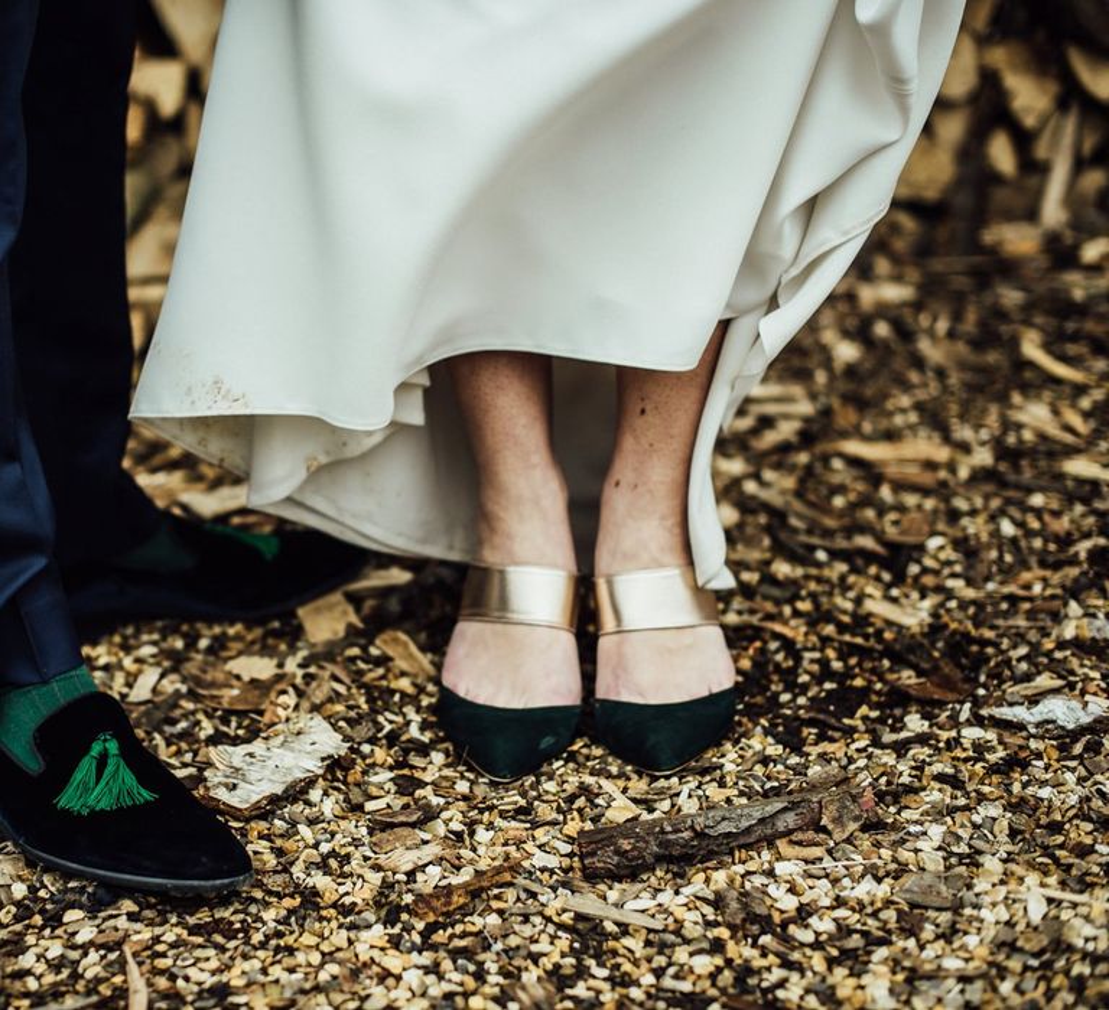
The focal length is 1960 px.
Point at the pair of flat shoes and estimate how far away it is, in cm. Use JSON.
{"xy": [614, 719], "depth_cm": 124.3}
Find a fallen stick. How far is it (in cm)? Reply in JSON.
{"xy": [711, 830], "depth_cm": 115.7}
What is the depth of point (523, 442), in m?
1.26
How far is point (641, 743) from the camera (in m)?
1.23
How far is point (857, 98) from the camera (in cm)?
117.9
